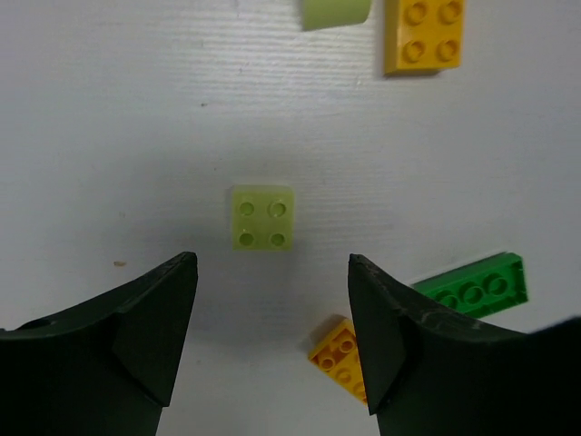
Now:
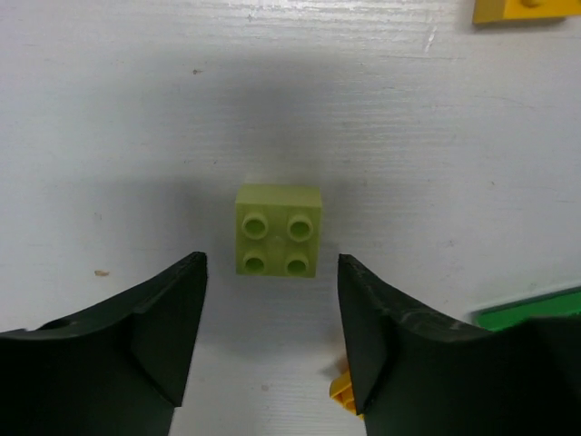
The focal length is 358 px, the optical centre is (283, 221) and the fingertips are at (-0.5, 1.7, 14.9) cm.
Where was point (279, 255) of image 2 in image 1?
[264, 230]
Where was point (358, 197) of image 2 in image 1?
[319, 193]
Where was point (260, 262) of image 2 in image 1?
[250, 236]
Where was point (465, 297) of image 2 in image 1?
[405, 271]
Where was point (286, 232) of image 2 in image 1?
[269, 212]
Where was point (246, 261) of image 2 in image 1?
[240, 236]
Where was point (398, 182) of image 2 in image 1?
[347, 180]
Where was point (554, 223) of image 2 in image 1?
[459, 208]
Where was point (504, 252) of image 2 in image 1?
[428, 231]
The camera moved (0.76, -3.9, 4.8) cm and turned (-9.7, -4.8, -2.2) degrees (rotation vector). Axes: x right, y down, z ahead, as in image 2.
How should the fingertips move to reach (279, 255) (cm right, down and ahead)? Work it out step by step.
Match in image 1: (264, 230)
Lens distortion: small
Without the rotation = (264, 230) rotated by (9.7, 4.8, 2.2) degrees = (295, 169)
Shift in y = 169 - 255 = -86 px
Pixels from centre = 169 - 221 = -52 px
Depth = (focal length · move down - pixels from centre · move ahead) / shift = (358 · (-3.9) - (-52) · 4.8) / (-86) = (-1396.2 - (-249.6)) / (-86) = -1146.6 / (-86) = 13.3 cm
Right of the camera = (x - centre x) · depth / focal length = (279 - 283) · 13.3 / 358 = -0.1 cm
Down from the camera = (y - centre y) · depth / focal length = (255 - 221) · 13.3 / 358 = 1.3 cm
Offset = (right, down, depth) - fingertips = (-0.1, 1.3, 13.3) - (-0.5, 1.7, 14.9) = (0.4, -0.4, -1.6) cm
Would closing now pinch that exact spot? maybe
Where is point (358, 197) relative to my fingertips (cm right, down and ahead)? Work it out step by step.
Match in image 1: (319, 193)
Lens distortion: small
Without the rotation = (319, 193) rotated by (9.7, 4.8, 2.2) degrees = (353, 132)
Shift in y = 132 - 197 = -65 px
Pixels from centre = 132 - 221 = -89 px
Depth = (focal length · move down - pixels from centre · move ahead) / shift = (358 · (-3.9) - (-89) · 4.8) / (-65) = (-1396.2 - (-427.2)) / (-65) = -969 / (-65) = 14.9 cm
Right of the camera = (x - centre x) · depth / focal length = (358 - 283) · 14.9 / 358 = 3.1 cm
Down from the camera = (y - centre y) · depth / focal length = (197 - 221) · 14.9 / 358 = -1.0 cm
Offset = (right, down, depth) - fingertips = (3.1, -1.0, 14.9) - (-0.5, 1.7, 14.9) = (3.6, -2.7, 0.0) cm
Would closing now pinch that exact spot? no
